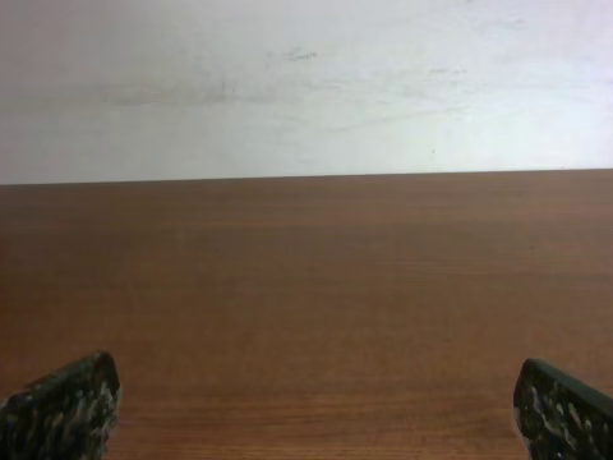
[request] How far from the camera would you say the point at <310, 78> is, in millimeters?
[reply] I'd estimate 561 millimeters.
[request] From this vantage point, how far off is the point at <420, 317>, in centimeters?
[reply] About 35.3 centimeters.
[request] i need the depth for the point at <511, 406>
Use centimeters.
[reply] Maybe 27.2 centimeters.
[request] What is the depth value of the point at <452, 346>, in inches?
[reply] The point at <452, 346> sits about 12.7 inches away.
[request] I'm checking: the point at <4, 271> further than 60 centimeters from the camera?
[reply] no
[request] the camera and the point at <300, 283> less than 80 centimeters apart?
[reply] yes
